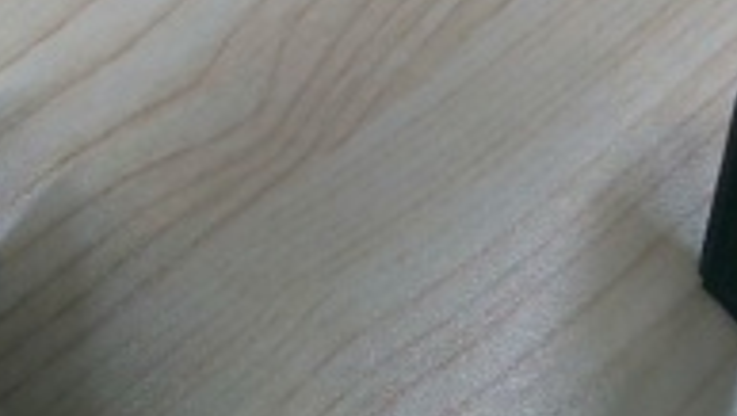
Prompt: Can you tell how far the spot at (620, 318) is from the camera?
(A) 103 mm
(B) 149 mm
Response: (A)

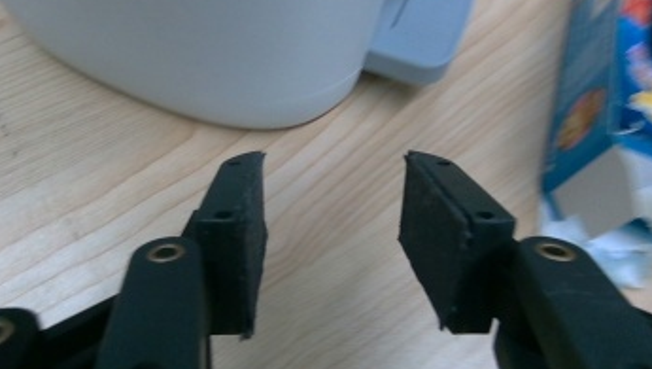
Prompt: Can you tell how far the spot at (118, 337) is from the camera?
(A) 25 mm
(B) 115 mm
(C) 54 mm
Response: (C)

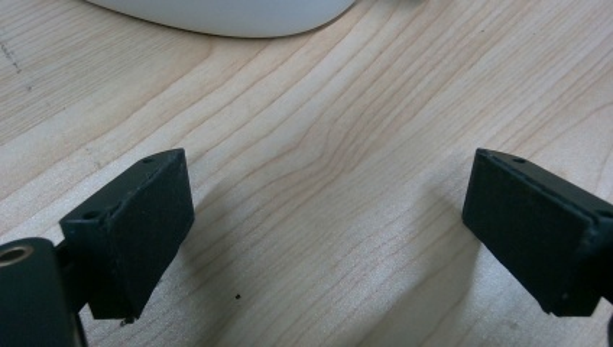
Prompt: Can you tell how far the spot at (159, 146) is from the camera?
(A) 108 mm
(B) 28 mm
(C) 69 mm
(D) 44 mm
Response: (A)

